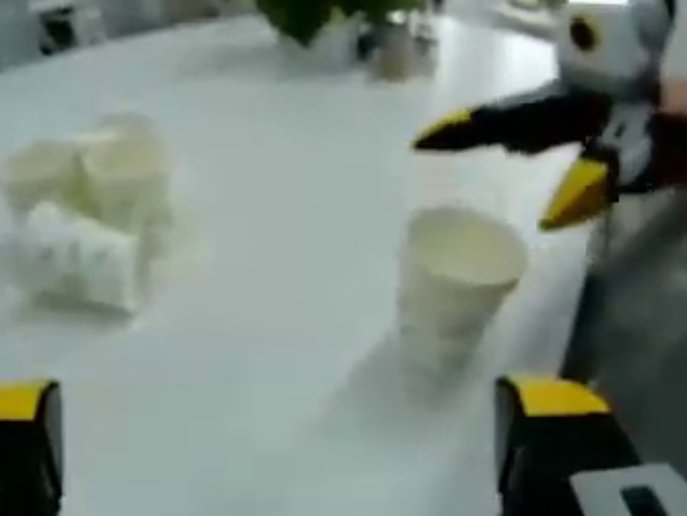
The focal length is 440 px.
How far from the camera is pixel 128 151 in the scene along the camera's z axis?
0.313 metres

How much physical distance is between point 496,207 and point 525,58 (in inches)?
40.68

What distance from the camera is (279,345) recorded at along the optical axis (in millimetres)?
292

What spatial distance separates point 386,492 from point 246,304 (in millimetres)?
169

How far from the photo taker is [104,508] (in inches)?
7.12

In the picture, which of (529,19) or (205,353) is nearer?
(205,353)

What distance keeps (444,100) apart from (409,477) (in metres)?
0.676

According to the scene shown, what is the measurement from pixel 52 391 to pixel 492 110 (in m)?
0.308

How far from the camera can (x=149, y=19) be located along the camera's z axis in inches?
90.31

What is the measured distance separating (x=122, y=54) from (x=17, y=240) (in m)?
0.755

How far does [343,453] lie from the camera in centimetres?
23.6

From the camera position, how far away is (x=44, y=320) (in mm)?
267

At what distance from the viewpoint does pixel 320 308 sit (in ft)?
1.061

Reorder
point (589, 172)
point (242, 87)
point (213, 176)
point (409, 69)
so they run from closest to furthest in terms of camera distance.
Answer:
1. point (589, 172)
2. point (213, 176)
3. point (242, 87)
4. point (409, 69)

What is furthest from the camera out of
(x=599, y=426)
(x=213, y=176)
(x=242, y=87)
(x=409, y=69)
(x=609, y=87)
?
(x=409, y=69)

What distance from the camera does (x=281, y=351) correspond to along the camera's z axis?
0.288 meters

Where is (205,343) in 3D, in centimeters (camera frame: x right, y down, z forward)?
(-9.1, 6.0, 28.4)

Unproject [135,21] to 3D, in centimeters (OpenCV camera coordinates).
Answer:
(-126.6, -146.1, 222.1)

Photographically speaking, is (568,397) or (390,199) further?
(390,199)

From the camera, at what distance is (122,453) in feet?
0.687

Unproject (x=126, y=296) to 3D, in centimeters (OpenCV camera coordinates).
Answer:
(-14.7, 3.0, 27.7)

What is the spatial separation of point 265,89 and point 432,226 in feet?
1.816

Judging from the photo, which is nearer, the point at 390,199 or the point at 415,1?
the point at 390,199
